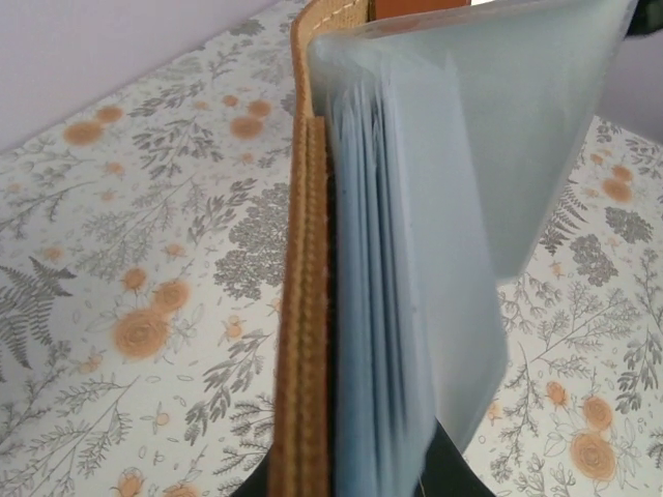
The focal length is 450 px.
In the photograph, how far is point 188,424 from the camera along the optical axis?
0.35 metres

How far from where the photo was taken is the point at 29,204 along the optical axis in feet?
1.49

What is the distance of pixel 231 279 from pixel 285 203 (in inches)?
4.29

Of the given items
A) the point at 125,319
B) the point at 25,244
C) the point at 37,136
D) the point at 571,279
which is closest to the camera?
the point at 125,319

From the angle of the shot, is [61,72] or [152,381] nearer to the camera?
[152,381]

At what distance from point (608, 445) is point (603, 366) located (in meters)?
0.08

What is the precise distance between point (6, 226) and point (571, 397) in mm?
552

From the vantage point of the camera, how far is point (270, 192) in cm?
49.9

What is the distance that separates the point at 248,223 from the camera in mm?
472

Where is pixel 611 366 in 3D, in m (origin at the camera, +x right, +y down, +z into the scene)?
(0.274, 0.115, 0.421)

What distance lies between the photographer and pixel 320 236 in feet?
0.23

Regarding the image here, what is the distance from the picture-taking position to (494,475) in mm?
354

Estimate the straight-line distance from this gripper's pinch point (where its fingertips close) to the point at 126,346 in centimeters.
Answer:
34.3

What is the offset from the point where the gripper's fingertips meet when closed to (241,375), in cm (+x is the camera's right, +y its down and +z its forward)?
(-8.2, 7.2, 28.5)

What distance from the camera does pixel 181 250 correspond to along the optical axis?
444mm

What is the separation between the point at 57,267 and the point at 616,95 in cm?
80.5

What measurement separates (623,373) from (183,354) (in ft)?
1.35

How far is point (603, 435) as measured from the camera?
1.252ft

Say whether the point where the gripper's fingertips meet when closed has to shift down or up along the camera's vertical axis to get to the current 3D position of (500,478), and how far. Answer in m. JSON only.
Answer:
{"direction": "down", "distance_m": 0.152}

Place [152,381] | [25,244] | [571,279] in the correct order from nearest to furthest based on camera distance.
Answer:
[152,381] < [25,244] < [571,279]

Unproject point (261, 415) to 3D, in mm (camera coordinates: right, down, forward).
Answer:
(-56, 134, 363)

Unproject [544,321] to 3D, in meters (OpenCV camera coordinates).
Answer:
(0.216, 0.074, 0.442)

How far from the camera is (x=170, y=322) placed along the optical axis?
40.0cm

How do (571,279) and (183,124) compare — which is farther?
(183,124)

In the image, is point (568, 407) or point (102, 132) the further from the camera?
point (102, 132)

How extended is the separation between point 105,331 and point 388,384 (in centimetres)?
38.8

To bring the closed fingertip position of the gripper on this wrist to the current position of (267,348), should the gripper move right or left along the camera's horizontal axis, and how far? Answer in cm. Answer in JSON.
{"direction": "left", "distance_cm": 6.2}
